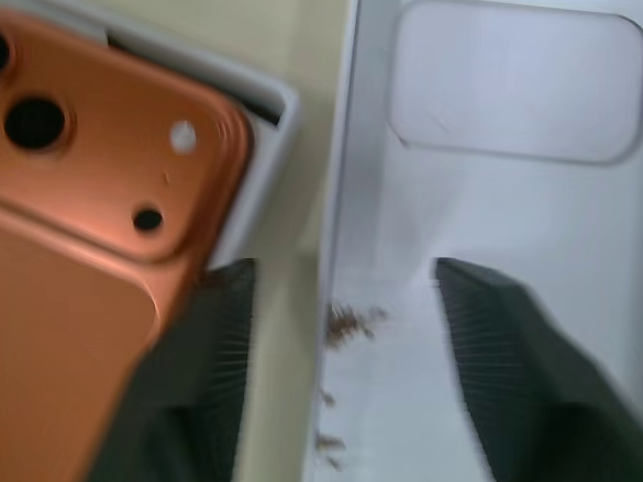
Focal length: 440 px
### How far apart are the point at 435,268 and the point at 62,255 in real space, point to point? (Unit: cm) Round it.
Approx. 9 cm.

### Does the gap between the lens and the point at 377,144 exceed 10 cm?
Yep.

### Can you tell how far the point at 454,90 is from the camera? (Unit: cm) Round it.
Approx. 12 cm.

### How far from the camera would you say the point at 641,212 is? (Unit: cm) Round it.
Approx. 12 cm.

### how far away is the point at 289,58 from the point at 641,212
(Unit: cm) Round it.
Approx. 10 cm.

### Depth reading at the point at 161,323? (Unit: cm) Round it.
Approx. 10 cm.

